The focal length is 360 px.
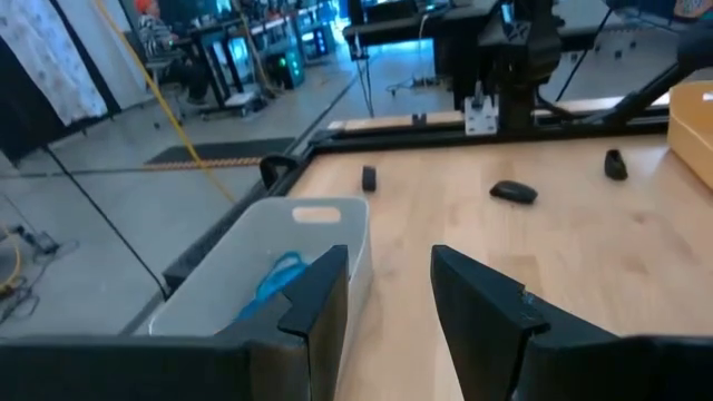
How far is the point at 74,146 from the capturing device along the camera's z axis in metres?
4.362

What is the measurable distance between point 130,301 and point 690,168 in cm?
208.0

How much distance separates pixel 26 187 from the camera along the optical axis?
3384mm

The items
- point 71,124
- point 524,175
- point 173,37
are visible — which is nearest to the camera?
point 524,175

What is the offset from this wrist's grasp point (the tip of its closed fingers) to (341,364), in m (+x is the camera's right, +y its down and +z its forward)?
(-0.025, 0.115, 0.191)

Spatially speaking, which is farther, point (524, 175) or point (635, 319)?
point (524, 175)

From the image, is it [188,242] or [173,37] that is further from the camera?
[173,37]

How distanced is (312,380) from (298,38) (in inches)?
208.54

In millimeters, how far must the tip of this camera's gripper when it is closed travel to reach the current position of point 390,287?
274

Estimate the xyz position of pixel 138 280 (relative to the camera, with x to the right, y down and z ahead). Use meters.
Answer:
(-1.160, 0.400, 1.882)

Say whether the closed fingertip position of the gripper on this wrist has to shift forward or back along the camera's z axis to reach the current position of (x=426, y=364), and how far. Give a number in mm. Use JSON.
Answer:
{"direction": "forward", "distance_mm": 184}

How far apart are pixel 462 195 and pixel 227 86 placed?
441.5cm

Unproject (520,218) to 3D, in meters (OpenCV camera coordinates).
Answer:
(0.193, 0.018, 0.430)

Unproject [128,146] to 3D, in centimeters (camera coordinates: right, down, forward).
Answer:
(-253.5, -63.3, 393.3)

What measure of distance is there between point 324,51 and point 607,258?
542.5cm

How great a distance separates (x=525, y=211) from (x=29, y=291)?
257.1 cm

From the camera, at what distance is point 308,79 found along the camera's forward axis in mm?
5082

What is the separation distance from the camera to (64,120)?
4.082 metres

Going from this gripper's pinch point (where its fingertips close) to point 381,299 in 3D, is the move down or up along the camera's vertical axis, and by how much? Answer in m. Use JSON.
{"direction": "down", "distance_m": 0.076}

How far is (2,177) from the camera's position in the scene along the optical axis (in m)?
3.605

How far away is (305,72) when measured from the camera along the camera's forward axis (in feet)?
17.127

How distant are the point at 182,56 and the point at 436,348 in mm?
4437

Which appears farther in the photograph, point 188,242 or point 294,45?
point 294,45

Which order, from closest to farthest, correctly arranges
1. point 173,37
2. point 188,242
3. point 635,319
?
point 635,319 < point 188,242 < point 173,37

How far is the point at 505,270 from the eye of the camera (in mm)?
365

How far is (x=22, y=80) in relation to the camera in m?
3.741

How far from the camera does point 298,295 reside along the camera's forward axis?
73mm
